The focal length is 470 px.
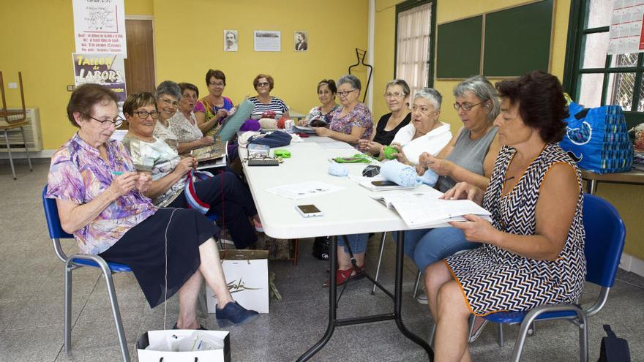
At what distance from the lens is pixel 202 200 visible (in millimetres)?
2703

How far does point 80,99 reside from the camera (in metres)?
1.94

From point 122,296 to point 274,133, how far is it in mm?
1465

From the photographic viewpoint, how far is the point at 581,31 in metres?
3.43

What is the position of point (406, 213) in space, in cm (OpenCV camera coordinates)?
(28, 11, 154)

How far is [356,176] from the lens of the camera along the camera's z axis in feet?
7.23

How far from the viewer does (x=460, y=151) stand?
95.0 inches

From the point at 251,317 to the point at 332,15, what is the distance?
670 centimetres

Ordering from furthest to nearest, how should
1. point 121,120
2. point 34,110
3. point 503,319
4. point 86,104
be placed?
1. point 34,110
2. point 121,120
3. point 86,104
4. point 503,319

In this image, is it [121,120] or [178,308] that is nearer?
[178,308]

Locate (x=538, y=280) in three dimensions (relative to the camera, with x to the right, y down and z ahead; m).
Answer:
(0.71, 0.33, 1.53)

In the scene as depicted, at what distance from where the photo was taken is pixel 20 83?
6.27 metres

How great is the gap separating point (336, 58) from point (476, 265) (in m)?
6.66

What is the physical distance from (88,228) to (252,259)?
0.78 m

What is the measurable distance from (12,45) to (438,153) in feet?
22.8

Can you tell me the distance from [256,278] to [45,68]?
6434 millimetres

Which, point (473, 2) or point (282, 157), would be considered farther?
point (473, 2)

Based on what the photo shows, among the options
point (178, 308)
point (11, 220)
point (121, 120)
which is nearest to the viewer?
point (178, 308)

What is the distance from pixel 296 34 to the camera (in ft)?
25.1

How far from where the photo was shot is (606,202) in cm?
161

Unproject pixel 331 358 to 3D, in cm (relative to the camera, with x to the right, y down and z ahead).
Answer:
(4, 78, 205)

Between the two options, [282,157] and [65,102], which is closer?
[282,157]

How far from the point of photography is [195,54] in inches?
289
